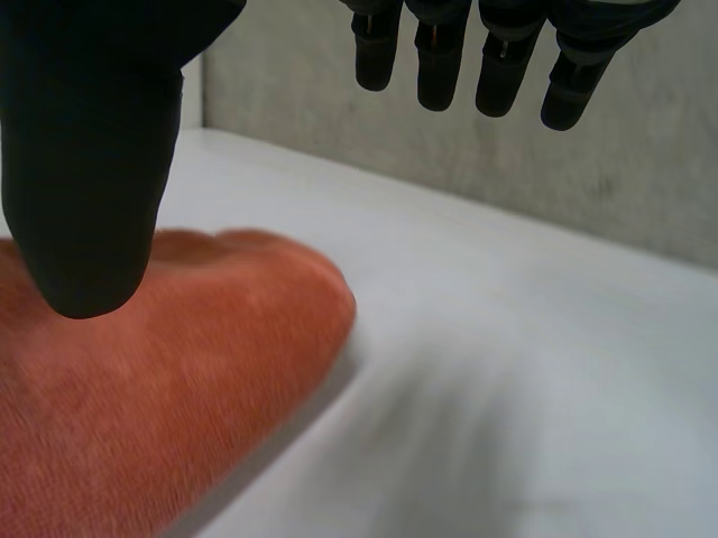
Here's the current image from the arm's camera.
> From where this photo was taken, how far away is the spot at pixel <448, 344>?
32.7 cm
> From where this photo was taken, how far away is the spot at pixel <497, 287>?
42.6 cm
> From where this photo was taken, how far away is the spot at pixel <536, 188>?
65.1 cm
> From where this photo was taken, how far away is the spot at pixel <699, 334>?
39.7 cm
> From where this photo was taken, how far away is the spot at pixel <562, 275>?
47.7 cm
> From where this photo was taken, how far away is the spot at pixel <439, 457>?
23.2 cm
